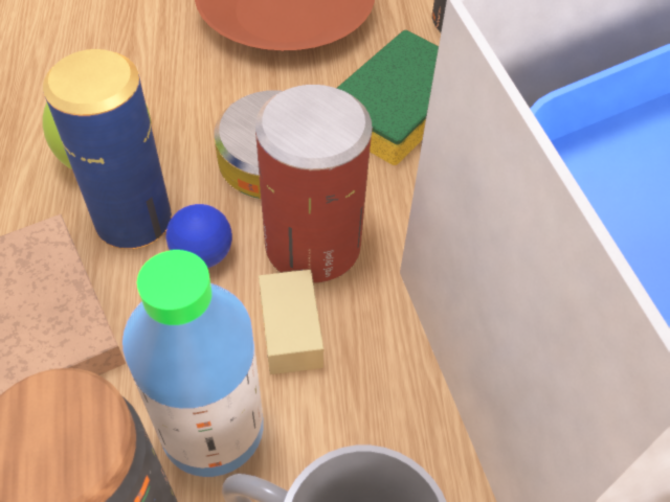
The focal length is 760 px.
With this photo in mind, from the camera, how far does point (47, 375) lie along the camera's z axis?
0.978 ft

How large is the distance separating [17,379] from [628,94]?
0.362m

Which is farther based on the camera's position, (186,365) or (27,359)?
(27,359)

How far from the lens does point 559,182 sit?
278 mm

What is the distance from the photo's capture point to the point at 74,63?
1.415ft

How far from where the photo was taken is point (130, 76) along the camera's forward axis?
426 millimetres

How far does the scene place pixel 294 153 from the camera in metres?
0.412

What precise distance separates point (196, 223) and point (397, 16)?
0.308m

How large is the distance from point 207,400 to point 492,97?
7.30 inches

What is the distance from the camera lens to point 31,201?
54.3cm

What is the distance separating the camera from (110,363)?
46.1cm

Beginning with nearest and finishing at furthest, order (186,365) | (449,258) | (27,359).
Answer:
(186,365), (449,258), (27,359)

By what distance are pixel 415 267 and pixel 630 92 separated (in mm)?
170

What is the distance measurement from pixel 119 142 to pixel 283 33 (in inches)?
10.21

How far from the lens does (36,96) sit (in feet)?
1.983

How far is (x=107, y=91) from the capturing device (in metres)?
0.419

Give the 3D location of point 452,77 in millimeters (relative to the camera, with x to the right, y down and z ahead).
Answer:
(54, -80, 352)

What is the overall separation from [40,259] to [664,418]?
38.2cm

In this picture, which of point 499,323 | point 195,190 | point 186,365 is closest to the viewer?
point 186,365

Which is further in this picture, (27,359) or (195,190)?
(195,190)

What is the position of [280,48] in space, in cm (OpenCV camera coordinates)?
(-4.4, -16.3, 61.1)

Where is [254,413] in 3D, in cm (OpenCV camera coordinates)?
(-4.3, 8.7, 40.8)
